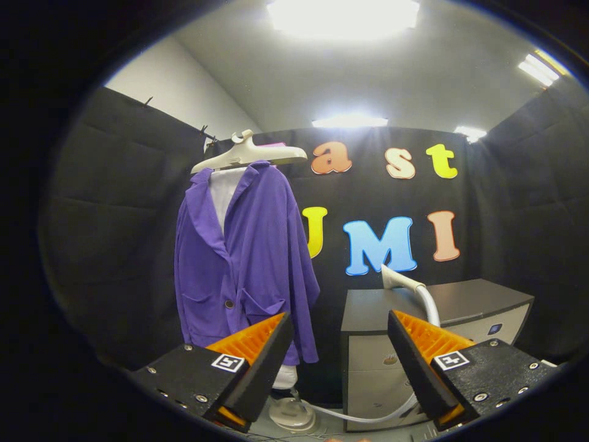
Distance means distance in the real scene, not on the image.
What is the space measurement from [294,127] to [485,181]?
3218 mm

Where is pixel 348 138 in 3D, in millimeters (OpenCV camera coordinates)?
(300, -582, 1100)

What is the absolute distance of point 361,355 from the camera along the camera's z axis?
321 mm

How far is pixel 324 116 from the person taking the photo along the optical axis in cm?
283.7

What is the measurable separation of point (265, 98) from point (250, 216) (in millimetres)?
2816

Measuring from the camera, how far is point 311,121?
302.7 cm

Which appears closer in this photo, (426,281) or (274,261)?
(274,261)

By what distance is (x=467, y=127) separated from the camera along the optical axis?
80.94 inches

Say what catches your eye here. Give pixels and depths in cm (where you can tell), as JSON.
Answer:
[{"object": "cream moulded hanger", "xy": [247, 156]}, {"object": "grey cabinet", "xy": [480, 301], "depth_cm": 29.3}]

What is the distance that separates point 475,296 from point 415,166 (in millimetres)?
878

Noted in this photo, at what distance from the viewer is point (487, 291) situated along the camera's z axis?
1.056ft

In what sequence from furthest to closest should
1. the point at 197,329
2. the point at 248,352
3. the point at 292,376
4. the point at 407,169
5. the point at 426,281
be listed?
the point at 407,169 > the point at 426,281 > the point at 197,329 > the point at 292,376 > the point at 248,352

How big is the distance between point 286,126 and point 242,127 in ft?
3.135

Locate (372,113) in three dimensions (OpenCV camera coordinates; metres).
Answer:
(1.085, -1.937, 2.536)

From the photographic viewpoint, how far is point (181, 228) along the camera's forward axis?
0.506m

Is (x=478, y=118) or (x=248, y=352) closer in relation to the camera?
(x=248, y=352)

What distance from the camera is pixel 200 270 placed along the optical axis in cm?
46.8

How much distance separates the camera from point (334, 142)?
43.98 inches
